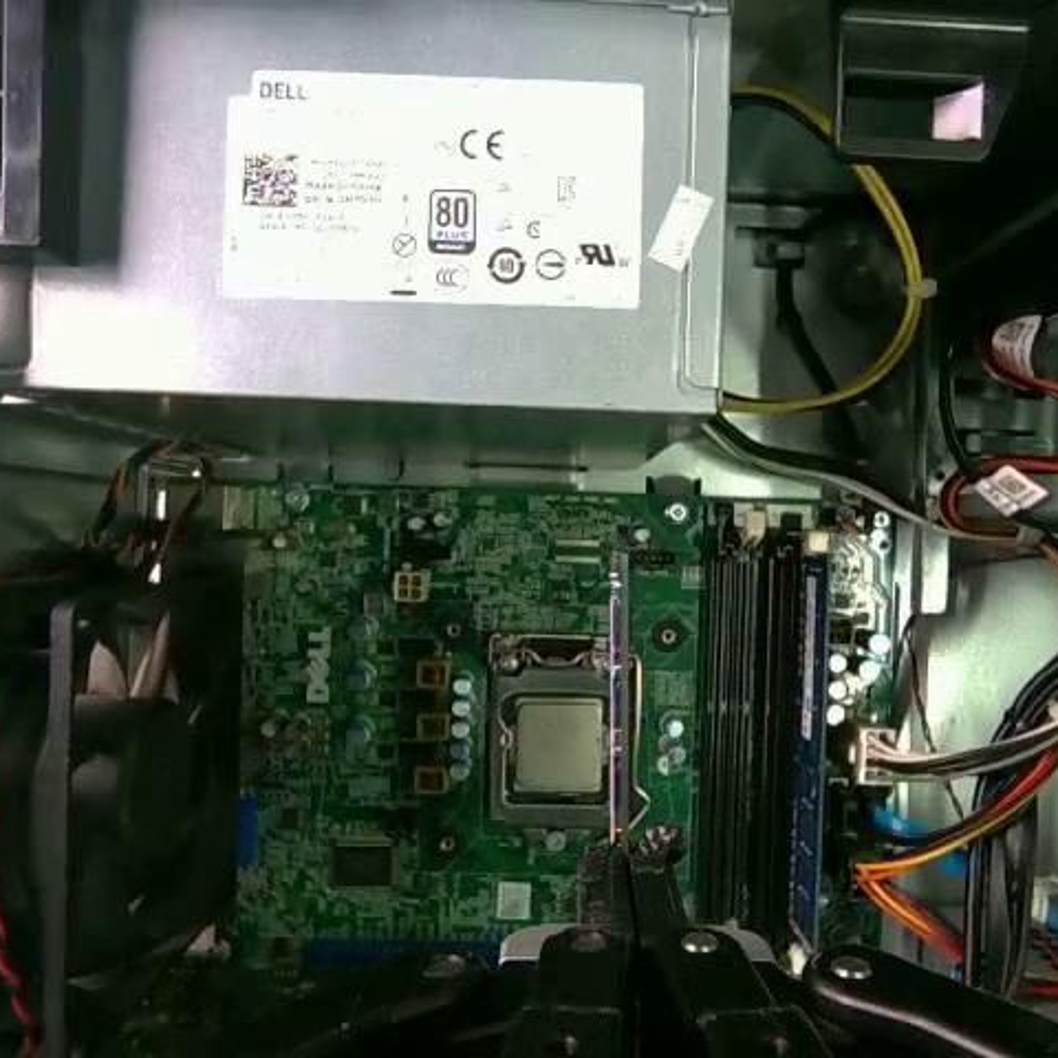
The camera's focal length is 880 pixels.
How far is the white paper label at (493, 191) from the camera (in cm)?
16.4
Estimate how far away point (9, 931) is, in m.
0.157
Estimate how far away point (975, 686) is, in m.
0.326
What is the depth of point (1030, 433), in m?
0.316
